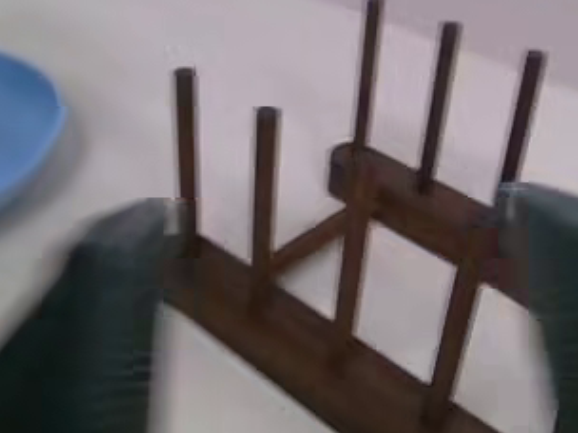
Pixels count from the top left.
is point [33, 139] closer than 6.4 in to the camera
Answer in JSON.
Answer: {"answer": false}
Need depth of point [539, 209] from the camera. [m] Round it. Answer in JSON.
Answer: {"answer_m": 0.10}
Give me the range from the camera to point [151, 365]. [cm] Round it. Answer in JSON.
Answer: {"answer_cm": 8}
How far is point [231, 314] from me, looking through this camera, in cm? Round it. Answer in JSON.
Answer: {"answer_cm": 25}
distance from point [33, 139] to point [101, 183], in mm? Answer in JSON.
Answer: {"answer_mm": 40}
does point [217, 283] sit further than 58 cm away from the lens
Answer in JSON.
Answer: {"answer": false}
